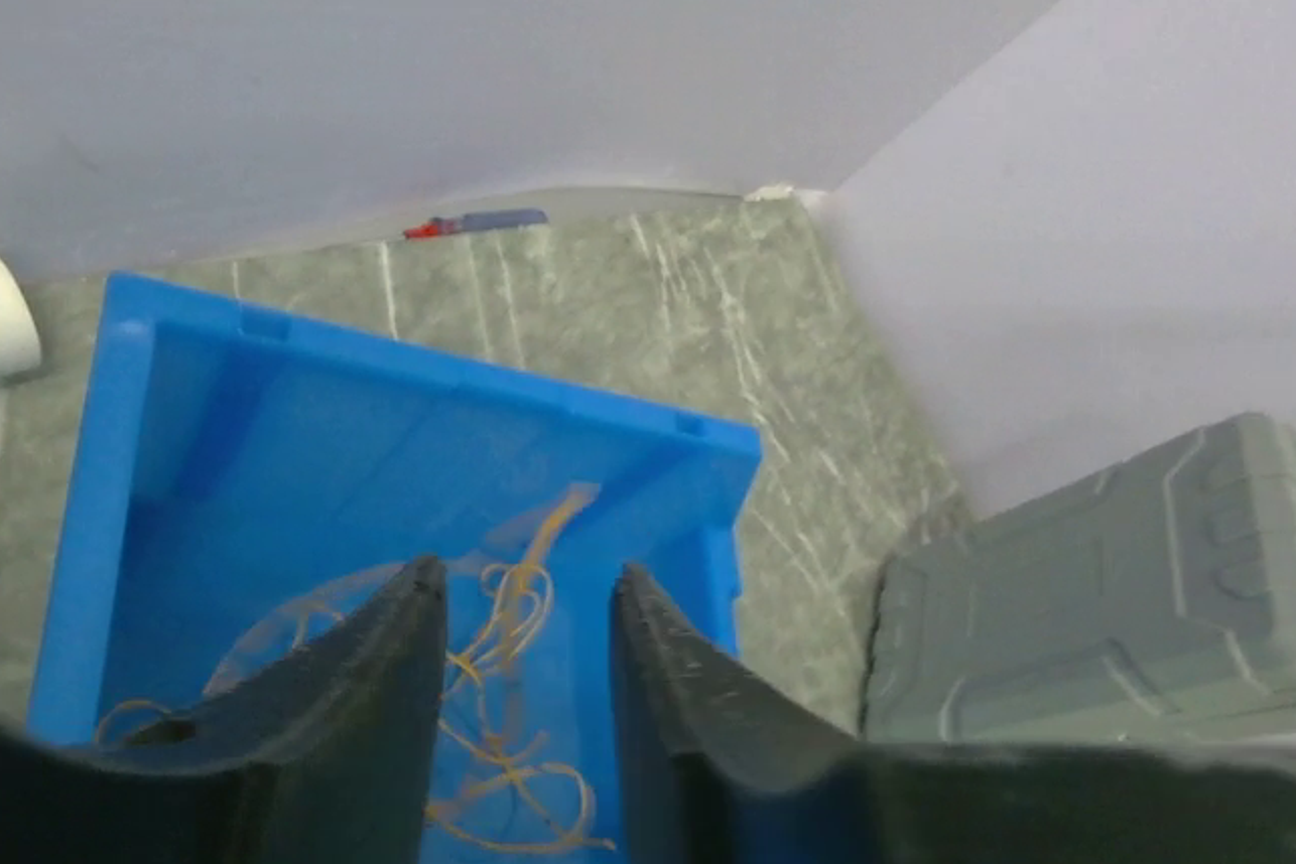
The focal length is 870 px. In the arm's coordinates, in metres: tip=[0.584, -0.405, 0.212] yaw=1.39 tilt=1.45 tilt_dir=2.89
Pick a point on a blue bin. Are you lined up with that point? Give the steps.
Blue bin: pixel (307, 452)
Where the gripper would land if it went straight down: (265, 770)
Offset right in the picture ~ -0.017 m (measured in the arm's xy plane; from this camera angle, the point appears right of the landing spot)
Offset up in the picture ~ 0.084 m
Picture right, in the arm's axes = (cos(yaw), sin(yaw)) = (cos(1.39), sin(1.39)) = (0.180, 0.984)
Picture up, in the arm's axes = (-sin(yaw), cos(yaw)) = (-0.984, 0.180)
Move = offset right * picture right + offset up * picture up = -0.017 * (0.180, 0.984) + 0.084 * (-0.984, 0.180) = (-0.086, -0.002) m
New position = tip + move = (0.584, -0.405) + (-0.086, -0.002) = (0.498, -0.407) m
Length of the move = sqrt((-0.086)**2 + (-0.002)**2) = 0.086 m
Lined up (within 0.02 m)? 0.086 >= 0.02, so no
